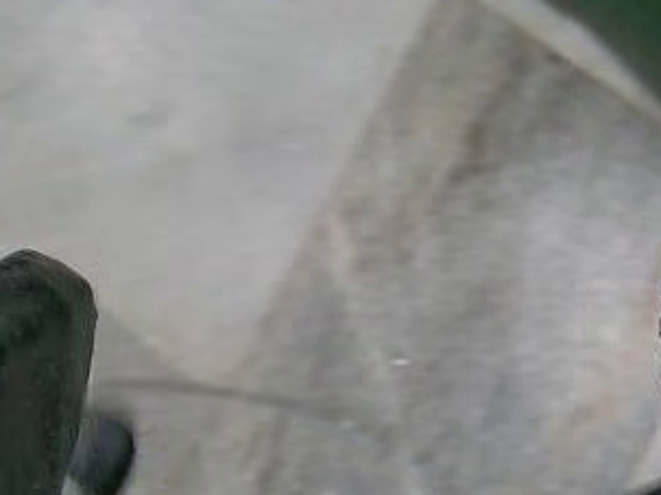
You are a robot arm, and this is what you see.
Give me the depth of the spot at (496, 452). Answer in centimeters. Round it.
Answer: 68
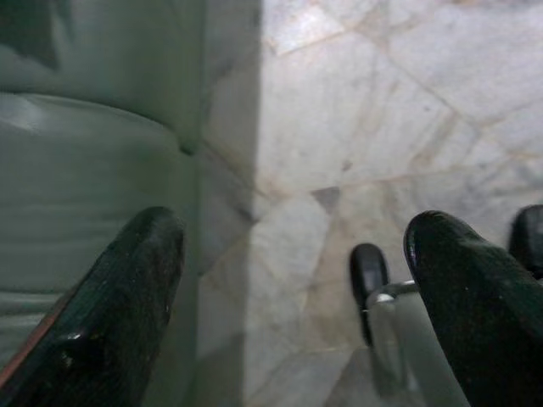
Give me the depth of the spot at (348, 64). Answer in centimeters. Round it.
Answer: 66
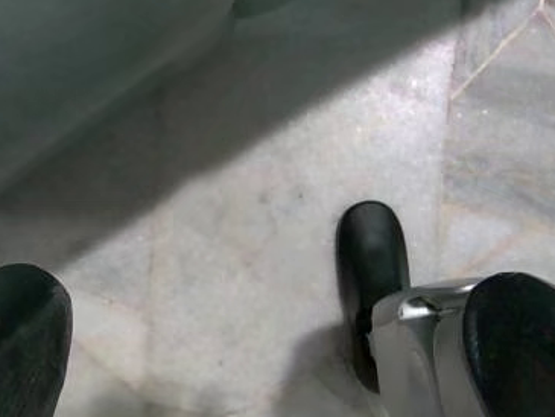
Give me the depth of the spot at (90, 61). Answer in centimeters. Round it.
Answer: 32
